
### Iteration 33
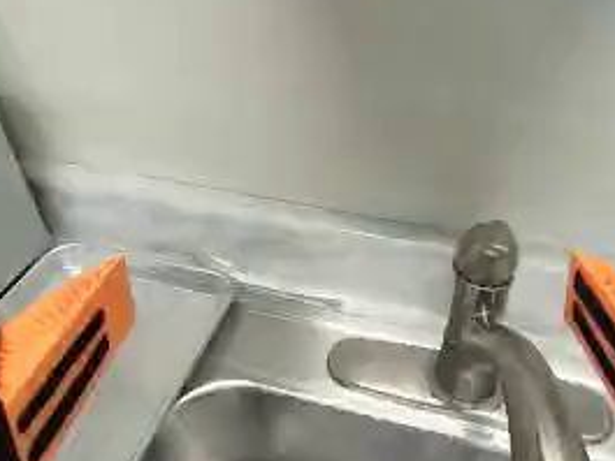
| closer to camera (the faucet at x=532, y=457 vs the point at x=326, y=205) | the faucet at x=532, y=457 |

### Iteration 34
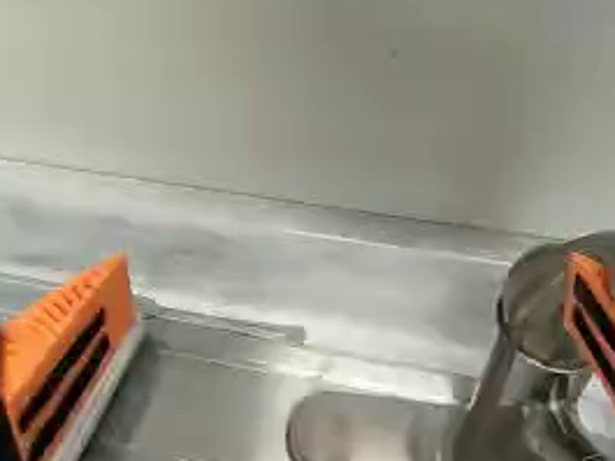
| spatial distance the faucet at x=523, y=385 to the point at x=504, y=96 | 14.3 centimetres |
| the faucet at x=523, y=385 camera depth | 25.2 centimetres |

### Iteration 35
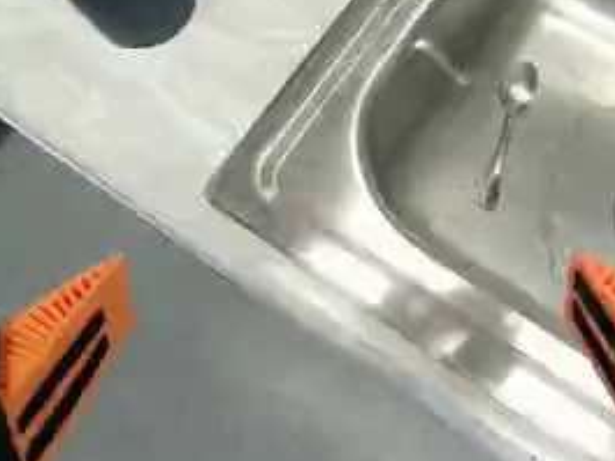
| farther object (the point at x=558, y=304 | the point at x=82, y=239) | the point at x=82, y=239 |
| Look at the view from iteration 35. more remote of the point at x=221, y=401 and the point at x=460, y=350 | the point at x=221, y=401 |
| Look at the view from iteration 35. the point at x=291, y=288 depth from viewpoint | 30.9 centimetres |

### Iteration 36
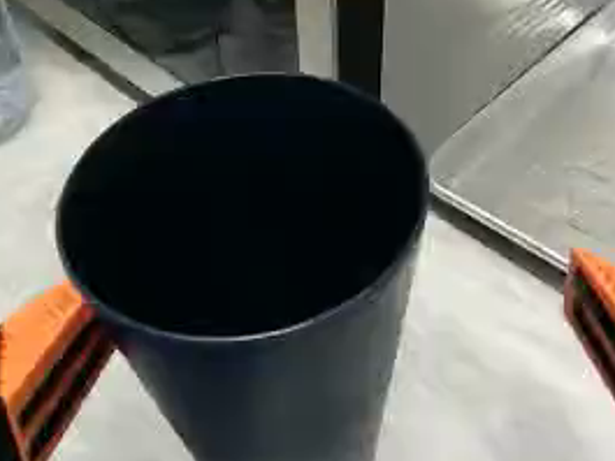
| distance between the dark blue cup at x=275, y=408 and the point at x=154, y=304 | 6.6 centimetres |
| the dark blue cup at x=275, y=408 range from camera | 13.0 centimetres |
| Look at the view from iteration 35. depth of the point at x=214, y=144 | 32.8 centimetres |
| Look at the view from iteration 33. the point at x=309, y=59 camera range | 47.4 centimetres |
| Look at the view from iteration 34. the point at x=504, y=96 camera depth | 28.2 centimetres |
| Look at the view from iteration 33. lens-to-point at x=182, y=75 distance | 52.8 centimetres |
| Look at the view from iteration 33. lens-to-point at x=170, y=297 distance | 63.4 centimetres |
